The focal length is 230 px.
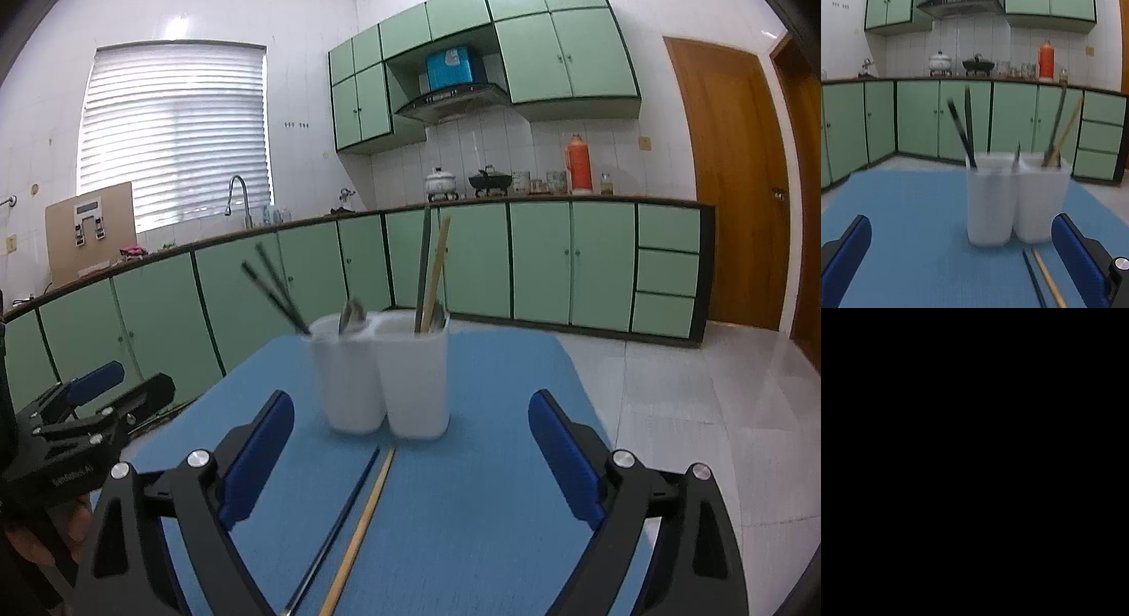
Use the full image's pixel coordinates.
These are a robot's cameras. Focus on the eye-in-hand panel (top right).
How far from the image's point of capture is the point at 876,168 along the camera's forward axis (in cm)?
186.9

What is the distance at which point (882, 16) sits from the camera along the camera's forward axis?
1.957 metres

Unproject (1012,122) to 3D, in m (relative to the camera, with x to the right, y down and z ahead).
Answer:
(0.298, -0.254, 1.815)

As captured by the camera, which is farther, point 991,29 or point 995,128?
point 991,29

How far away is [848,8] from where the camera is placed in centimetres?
175.7

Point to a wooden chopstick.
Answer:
[1055, 293]

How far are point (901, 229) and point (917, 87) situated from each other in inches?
71.70

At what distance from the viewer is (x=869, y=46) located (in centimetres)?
220.3

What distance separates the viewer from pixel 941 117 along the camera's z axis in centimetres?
198.9

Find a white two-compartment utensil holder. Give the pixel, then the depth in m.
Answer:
(1023, 196), 0.309 m

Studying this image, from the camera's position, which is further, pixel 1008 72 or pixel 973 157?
pixel 1008 72

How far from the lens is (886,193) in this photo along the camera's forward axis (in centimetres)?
45.2

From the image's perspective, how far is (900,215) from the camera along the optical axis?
0.381 meters

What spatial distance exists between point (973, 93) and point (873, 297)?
1.765 m

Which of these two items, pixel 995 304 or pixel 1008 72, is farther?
pixel 1008 72

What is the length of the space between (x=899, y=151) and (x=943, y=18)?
1541 millimetres

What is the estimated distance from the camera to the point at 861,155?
171.1 cm

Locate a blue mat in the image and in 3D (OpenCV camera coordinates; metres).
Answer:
(905, 233), at (-0.107, 0.125, 0.334)

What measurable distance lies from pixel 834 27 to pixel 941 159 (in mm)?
1691

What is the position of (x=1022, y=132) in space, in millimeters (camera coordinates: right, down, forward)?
(382, -173, 1813)
